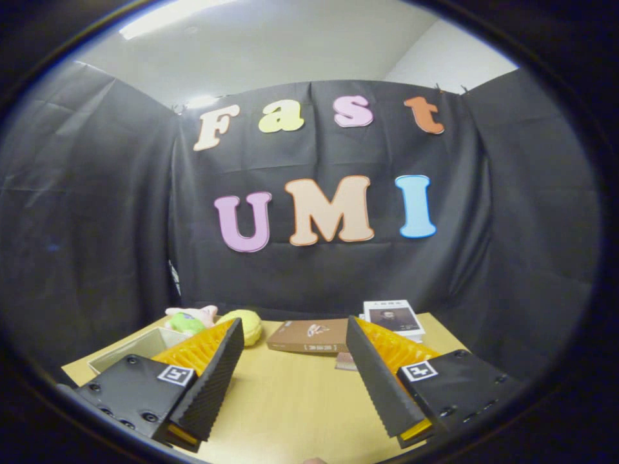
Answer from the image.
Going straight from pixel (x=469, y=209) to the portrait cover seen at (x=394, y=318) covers 66.7 centimeters.
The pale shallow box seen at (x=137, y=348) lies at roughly 29.0 centimeters from the camera.
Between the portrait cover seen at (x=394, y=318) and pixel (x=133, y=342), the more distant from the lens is the portrait cover seen at (x=394, y=318).
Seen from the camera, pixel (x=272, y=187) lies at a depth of 96.3 centimeters.
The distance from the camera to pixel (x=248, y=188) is 98.6 centimeters.
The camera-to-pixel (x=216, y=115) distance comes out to 102.6 centimeters.
